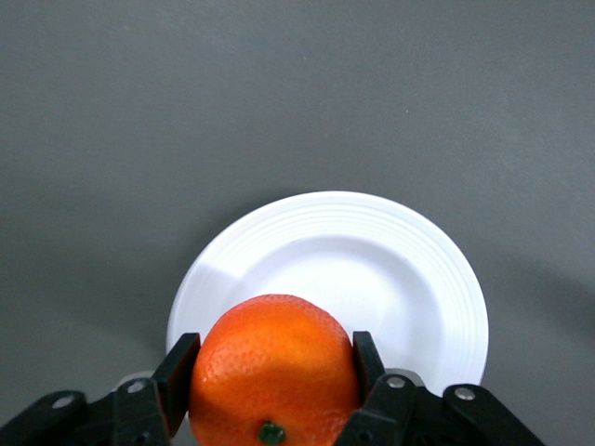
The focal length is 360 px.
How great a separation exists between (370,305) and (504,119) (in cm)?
16.7

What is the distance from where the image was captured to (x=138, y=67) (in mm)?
244

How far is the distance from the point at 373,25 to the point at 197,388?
0.246m

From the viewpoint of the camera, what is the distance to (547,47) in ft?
0.833

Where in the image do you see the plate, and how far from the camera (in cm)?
(372, 269), 25.6 cm

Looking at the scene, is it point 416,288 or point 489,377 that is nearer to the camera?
point 416,288

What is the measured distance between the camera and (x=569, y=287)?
0.287 m

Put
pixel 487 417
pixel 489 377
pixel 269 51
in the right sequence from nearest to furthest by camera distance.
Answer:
pixel 487 417, pixel 269 51, pixel 489 377

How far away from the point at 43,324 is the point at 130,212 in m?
0.113

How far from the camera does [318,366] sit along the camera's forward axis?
12.5 centimetres

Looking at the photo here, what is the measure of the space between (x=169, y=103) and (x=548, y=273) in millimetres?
316

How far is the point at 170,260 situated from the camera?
0.882 feet

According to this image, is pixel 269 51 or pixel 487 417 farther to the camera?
pixel 269 51

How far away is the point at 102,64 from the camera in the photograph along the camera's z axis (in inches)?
9.58

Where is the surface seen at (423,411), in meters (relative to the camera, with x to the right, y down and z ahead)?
(0.036, 0.054, 0.105)

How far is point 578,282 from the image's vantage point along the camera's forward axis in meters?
0.287

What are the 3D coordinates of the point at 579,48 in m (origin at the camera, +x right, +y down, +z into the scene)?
(0.199, -0.127, 0.255)

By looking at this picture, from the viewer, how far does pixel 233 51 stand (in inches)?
9.68
